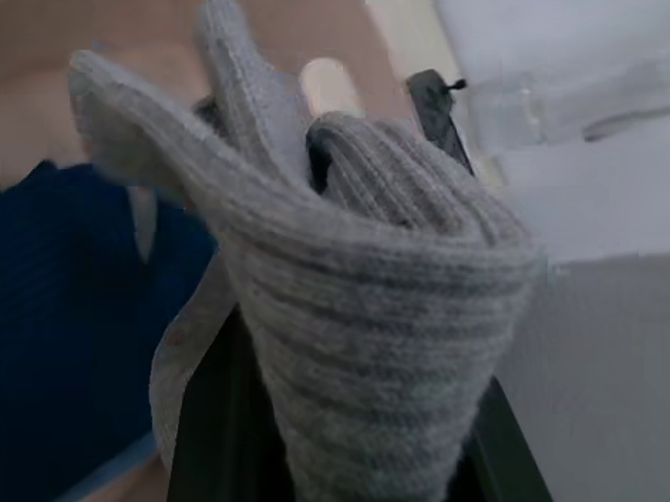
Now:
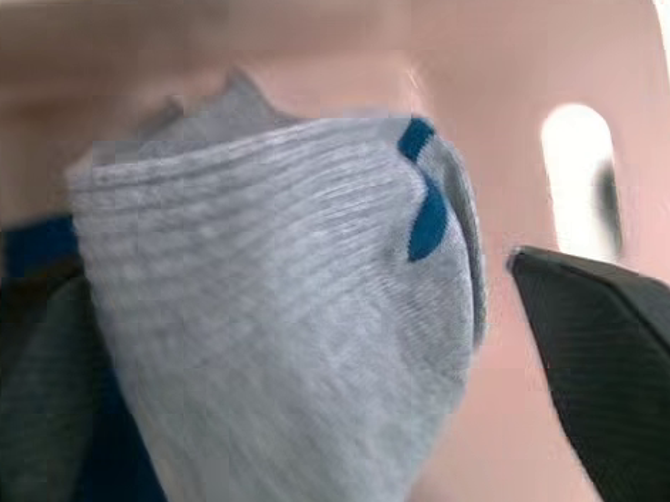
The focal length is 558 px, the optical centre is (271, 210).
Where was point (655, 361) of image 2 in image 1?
on the gripper
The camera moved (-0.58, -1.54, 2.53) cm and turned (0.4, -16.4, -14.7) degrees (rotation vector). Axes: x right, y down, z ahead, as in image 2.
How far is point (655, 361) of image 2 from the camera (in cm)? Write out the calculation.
In image 1: it moves with the camera, so can't triangulate
Estimated depth ≈ 6.5 cm
